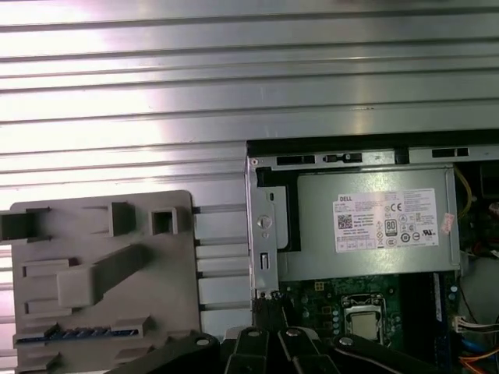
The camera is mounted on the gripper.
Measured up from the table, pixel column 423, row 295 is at 23 mm.
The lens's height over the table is 382 mm.
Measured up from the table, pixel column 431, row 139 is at 169 mm.
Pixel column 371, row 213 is 157 mm above the table.
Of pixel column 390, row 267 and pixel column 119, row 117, pixel column 390, row 267 is higher.
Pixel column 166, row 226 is 16 mm above the table.
